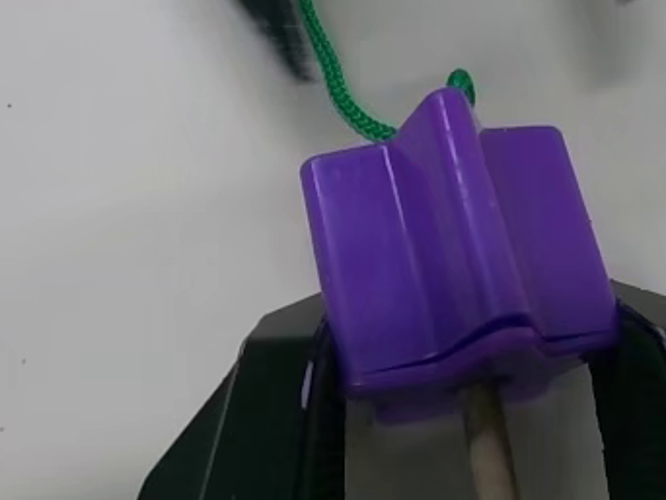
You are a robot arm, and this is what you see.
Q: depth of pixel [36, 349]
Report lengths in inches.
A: 4.2 in.
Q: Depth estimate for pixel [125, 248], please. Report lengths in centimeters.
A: 11.1 cm.
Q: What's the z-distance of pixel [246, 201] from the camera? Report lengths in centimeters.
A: 11.2 cm.
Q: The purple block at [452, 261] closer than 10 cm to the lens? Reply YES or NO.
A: YES.
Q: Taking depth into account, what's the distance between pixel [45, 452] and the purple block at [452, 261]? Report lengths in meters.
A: 0.061 m.
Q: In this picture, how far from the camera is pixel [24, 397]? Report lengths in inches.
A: 4.1 in.
